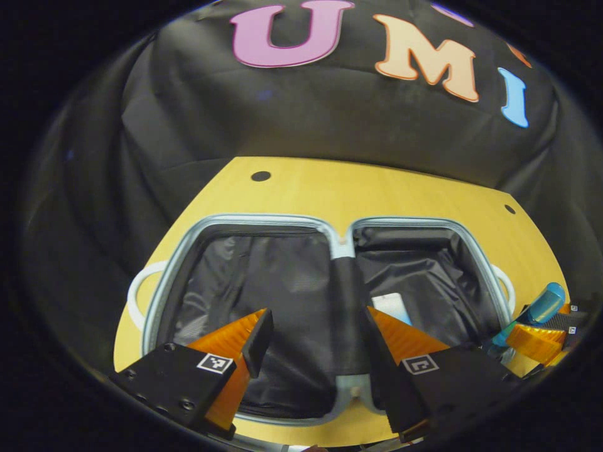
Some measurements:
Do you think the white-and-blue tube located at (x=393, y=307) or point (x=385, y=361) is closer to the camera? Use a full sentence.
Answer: In this photo, of the white-and-blue tube located at (x=393, y=307) and point (x=385, y=361), the one closer to the camera is point (x=385, y=361).
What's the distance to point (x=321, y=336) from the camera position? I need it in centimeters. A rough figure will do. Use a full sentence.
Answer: The z-distance from the camera to point (x=321, y=336) is 20 cm.
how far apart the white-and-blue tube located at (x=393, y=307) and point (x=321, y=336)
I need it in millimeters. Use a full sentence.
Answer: The vector from the white-and-blue tube located at (x=393, y=307) to point (x=321, y=336) has a length of 117 mm.
